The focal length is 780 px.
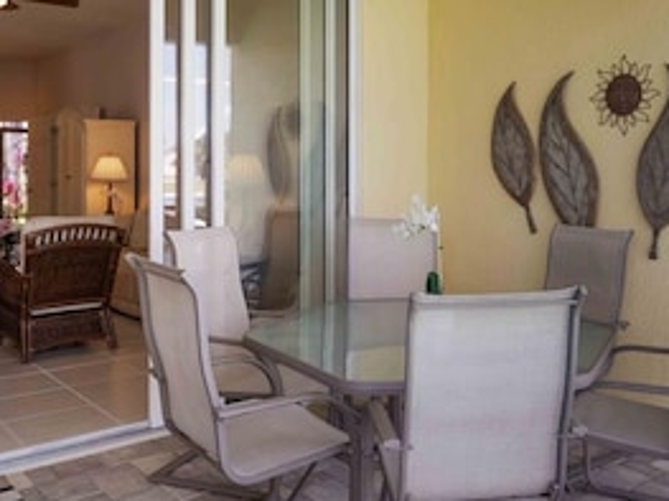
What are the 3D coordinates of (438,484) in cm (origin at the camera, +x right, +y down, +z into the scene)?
(29, 61, 211)

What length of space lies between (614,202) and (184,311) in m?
2.21

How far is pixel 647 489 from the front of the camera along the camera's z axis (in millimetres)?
3111

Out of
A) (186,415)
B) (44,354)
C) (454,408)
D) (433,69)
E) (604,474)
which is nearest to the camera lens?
(454,408)

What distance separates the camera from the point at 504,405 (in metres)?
2.05

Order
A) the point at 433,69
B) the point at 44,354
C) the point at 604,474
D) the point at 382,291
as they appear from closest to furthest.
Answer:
the point at 604,474 < the point at 382,291 < the point at 433,69 < the point at 44,354

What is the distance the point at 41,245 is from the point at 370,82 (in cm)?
238

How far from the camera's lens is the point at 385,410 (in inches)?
111

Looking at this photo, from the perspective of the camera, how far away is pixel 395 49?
449 centimetres

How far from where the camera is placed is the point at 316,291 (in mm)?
4527

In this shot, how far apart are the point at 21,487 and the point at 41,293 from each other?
7.15ft

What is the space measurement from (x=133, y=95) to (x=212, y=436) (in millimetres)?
6167

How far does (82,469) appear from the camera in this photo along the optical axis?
3551 mm

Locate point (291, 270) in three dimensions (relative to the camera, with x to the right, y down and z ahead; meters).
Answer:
(-0.22, 0.10, 4.41)

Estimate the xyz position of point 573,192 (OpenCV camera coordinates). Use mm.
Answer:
(1202, -296, 3758)

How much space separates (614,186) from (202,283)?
1950 mm

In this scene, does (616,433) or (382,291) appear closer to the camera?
(616,433)

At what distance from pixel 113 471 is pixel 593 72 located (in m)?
2.83

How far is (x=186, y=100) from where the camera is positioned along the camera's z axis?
3877 millimetres

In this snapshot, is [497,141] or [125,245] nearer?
[497,141]

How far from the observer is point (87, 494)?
3.28m

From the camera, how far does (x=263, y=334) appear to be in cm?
294

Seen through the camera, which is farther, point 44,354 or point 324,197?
point 44,354
